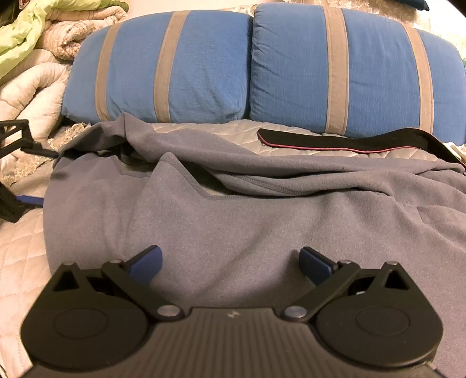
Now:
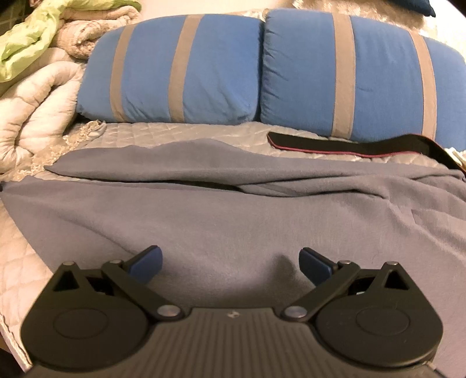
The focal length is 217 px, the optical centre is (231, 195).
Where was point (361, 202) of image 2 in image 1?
[363, 199]
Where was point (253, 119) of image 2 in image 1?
[243, 117]
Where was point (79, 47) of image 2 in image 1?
[64, 48]
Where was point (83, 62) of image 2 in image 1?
[69, 64]
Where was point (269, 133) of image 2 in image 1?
[260, 130]
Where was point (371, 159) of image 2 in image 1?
[368, 155]
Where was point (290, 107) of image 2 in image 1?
[281, 103]
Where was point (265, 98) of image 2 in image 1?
[255, 94]
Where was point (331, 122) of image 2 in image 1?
[324, 118]
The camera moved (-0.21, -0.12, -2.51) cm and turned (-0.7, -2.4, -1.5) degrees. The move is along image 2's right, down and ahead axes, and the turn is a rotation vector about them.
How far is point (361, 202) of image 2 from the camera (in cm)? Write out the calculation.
In image 1: (363, 199)
Lens distortion: too large to triangulate
Depth ≈ 19.9 cm
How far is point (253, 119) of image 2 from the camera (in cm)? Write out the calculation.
In image 1: (243, 117)
Lens distortion: small
With the camera's turn undone = (243, 117) rotated by (0.7, 2.4, 1.5) degrees = (254, 114)
Disparity in y = 114 - 119 = -5 px, too small to triangulate
Depth ≈ 49.3 cm
